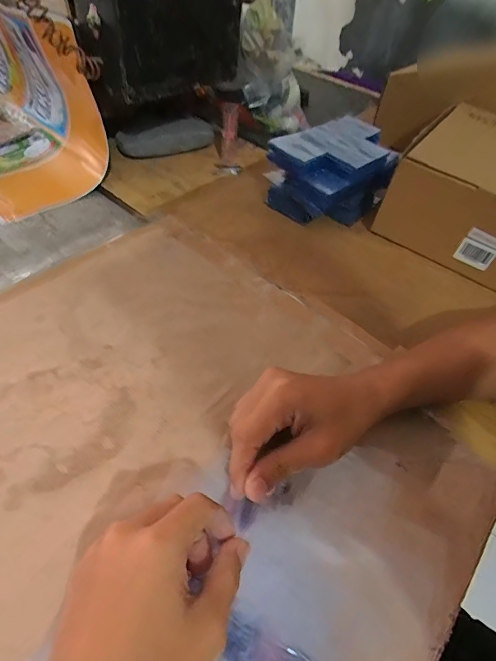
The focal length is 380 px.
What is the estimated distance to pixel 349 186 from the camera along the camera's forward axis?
51.1cm

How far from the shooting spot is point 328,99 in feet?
3.302

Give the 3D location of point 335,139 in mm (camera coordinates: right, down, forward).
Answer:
(121, -264, 529)

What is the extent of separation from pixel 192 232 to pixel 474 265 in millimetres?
362

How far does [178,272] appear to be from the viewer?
0.444m

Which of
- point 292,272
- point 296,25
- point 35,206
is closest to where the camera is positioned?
point 292,272

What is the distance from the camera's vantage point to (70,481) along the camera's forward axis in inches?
11.19

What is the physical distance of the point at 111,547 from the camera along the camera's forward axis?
20.5 centimetres

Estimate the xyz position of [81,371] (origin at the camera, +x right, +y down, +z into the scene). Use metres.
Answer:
(-0.150, 0.037, 0.346)

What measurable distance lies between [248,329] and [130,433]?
0.153 meters

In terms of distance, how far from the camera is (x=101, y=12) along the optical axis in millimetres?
435

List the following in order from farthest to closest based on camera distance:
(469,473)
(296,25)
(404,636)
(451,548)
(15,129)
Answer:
(296,25) → (15,129) → (469,473) → (451,548) → (404,636)

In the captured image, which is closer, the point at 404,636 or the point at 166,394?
the point at 404,636

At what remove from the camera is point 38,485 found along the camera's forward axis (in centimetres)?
28.0

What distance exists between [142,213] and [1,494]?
0.380 metres

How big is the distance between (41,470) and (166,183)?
45.0 centimetres

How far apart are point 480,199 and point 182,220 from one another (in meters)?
0.361

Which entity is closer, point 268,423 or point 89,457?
point 268,423

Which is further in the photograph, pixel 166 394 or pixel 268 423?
pixel 166 394

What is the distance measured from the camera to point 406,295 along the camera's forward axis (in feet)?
1.531

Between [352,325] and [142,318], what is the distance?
223 millimetres

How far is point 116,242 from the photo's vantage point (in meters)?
0.471

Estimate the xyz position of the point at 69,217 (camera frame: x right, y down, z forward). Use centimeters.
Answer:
(-23.9, -15.2, 51.2)
